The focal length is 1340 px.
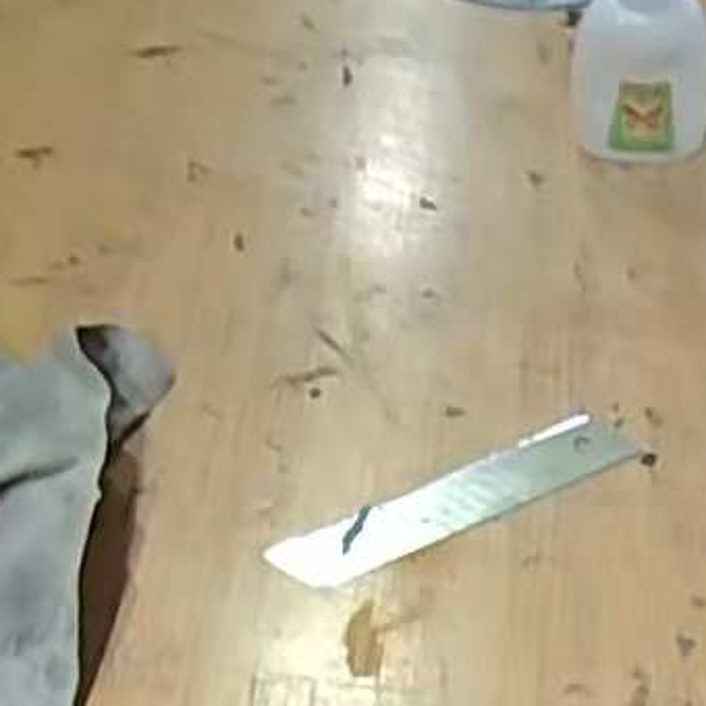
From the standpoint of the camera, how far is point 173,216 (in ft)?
1.471

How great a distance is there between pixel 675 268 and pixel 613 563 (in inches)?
4.16

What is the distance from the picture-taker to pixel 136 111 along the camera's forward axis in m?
0.480

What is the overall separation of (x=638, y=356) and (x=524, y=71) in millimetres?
130

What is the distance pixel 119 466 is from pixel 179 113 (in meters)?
0.147

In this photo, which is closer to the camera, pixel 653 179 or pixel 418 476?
pixel 418 476

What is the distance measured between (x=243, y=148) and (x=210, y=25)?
0.068 meters

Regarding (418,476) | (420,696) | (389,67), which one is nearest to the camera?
(420,696)

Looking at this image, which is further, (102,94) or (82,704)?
(102,94)

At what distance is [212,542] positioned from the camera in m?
0.364

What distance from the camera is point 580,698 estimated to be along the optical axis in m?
0.322

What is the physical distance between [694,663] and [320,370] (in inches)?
5.51

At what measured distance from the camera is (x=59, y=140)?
1.555 feet

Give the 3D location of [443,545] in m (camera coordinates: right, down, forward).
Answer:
(0.024, 0.051, 0.355)

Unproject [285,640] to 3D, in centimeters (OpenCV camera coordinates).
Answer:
(-1.8, 7.4, 34.2)

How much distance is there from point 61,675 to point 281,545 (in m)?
0.065

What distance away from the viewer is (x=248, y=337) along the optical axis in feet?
1.348

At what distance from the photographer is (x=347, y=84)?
47.5cm

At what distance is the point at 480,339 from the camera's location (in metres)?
0.395

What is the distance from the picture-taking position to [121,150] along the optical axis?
468 mm

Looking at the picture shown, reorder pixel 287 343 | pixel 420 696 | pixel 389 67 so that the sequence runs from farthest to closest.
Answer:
pixel 389 67, pixel 287 343, pixel 420 696

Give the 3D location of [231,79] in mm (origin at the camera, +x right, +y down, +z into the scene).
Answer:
(-42, -95, 487)

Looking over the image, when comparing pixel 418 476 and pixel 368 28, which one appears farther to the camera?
pixel 368 28
